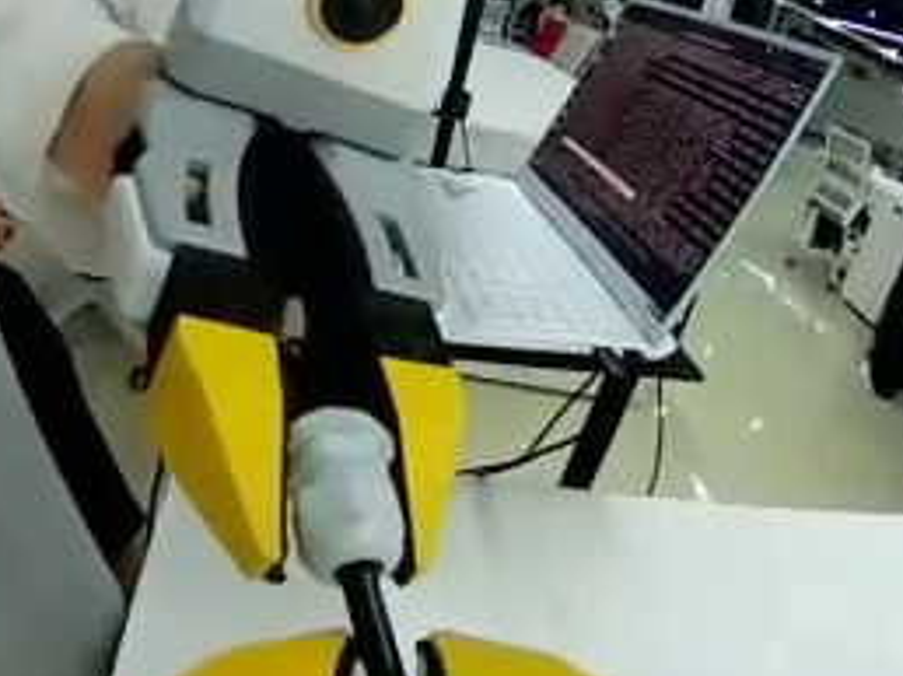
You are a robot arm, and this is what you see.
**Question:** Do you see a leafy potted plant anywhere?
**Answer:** no

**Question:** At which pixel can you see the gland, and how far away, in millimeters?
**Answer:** (341, 478), 127 mm

